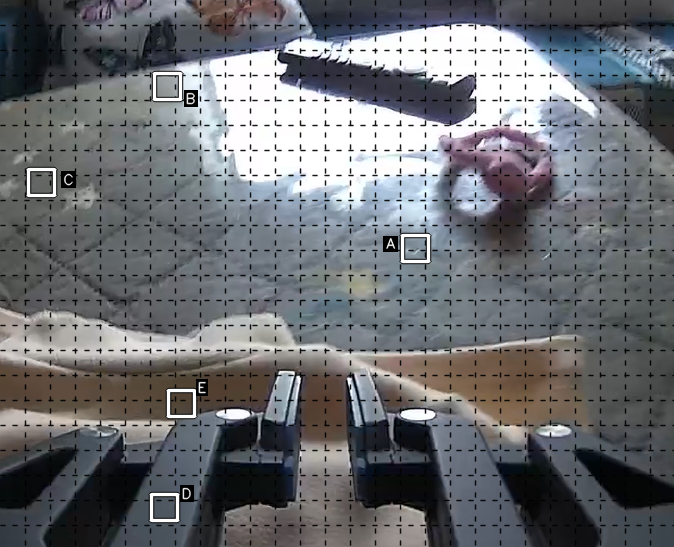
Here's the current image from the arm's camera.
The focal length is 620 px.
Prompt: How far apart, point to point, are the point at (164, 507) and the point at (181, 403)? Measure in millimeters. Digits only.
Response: 123

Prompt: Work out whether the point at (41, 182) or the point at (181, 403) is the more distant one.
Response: point at (41, 182)

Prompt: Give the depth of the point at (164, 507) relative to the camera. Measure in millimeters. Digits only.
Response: 69

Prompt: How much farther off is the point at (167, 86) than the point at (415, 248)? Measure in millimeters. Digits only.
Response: 201

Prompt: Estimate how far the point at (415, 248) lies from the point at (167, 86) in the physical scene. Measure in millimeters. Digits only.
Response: 303

